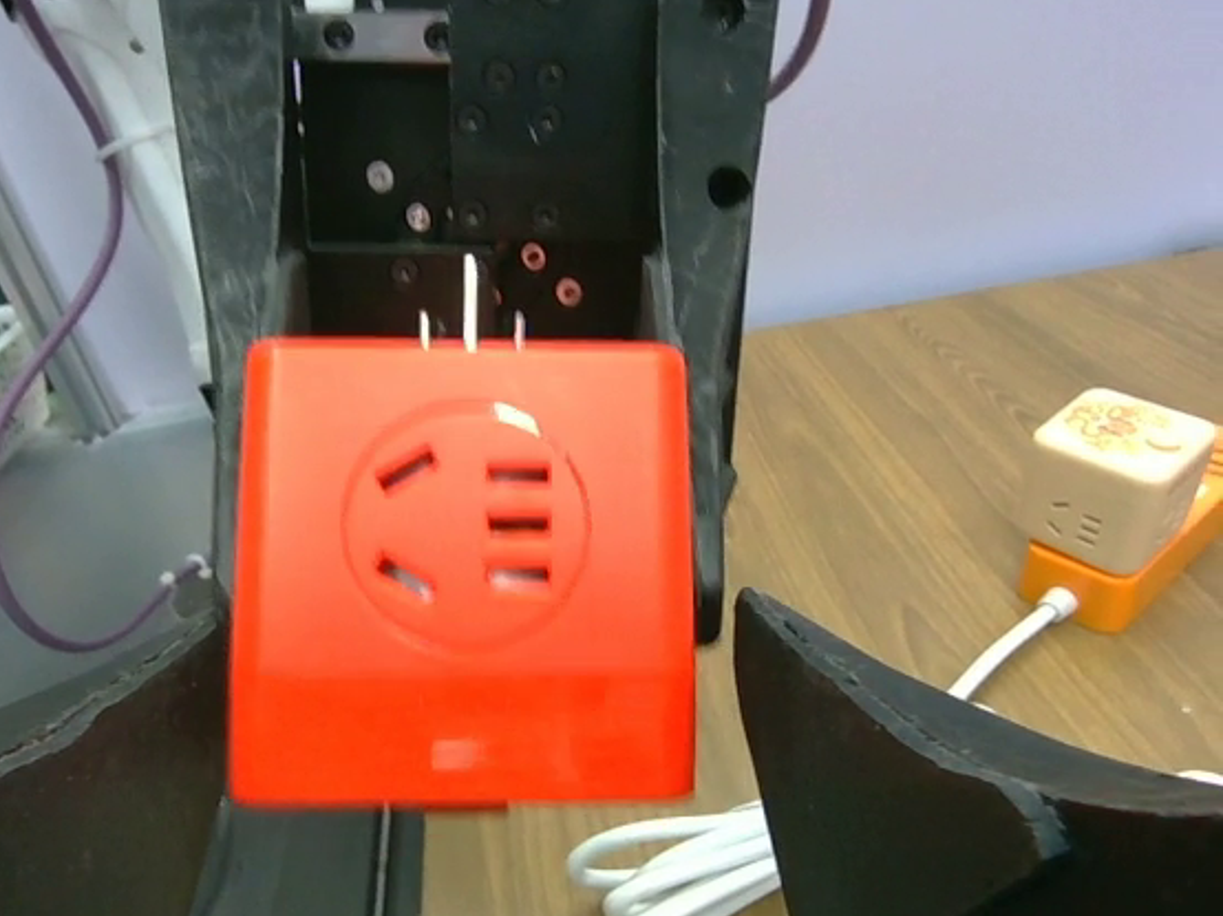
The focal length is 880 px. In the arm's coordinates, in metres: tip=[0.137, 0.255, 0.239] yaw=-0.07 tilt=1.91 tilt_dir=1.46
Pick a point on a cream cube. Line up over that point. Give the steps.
Cream cube: at (1118, 464)
Where the gripper would land: below the picture
Gap right in the picture ≈ 0.241 m
Gap up in the picture ≈ 0.203 m
Picture right, in the arm's axes = (cos(yaw), sin(yaw)) = (cos(-0.07), sin(-0.07)) = (0.998, -0.070)
Picture up, in the arm's axes = (-sin(yaw), cos(yaw)) = (0.070, 0.998)
Move = gap right * picture right + gap up * picture up = 0.241 * (0.998, -0.070) + 0.203 * (0.070, 0.998) = (0.255, 0.186) m
Goal = tip + move = (0.137, 0.255) + (0.255, 0.186) = (0.392, 0.441) m
Distance to move = sqrt(0.255^2 + 0.186^2) = 0.316 m
Lined up before moving (within 0.02 m)? 0.316 >= 0.02, so no
